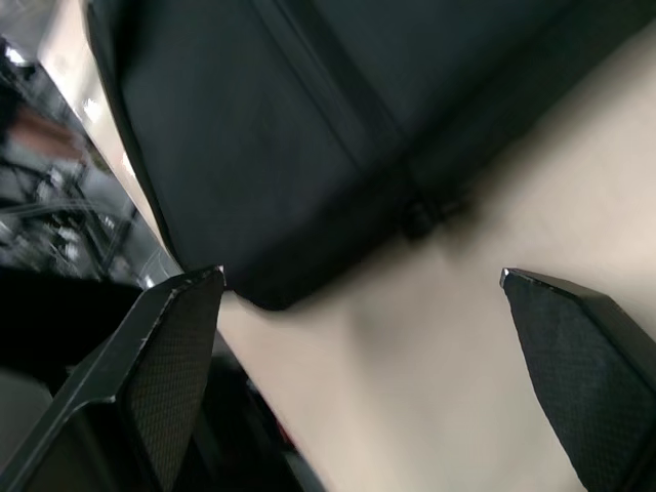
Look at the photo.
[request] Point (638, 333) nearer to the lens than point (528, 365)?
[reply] Yes
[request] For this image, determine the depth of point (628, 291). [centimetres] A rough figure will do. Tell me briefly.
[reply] Looks like 9 cm.
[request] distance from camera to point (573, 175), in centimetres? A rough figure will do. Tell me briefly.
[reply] 10 cm.
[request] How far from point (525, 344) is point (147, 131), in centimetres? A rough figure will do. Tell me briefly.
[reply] approx 20 cm
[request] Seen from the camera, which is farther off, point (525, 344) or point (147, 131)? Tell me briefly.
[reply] Point (147, 131), it's more distant.
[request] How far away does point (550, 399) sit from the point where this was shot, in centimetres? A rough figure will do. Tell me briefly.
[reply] About 8 cm from the camera.
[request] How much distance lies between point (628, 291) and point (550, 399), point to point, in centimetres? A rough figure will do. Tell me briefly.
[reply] approx 4 cm
